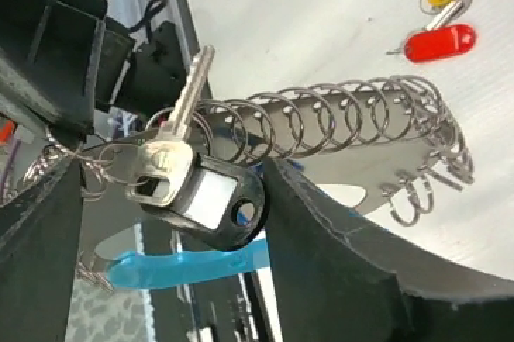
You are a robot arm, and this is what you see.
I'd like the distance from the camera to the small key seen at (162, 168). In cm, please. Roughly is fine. Measured from the camera, the small key seen at (162, 168) is 15 cm away.
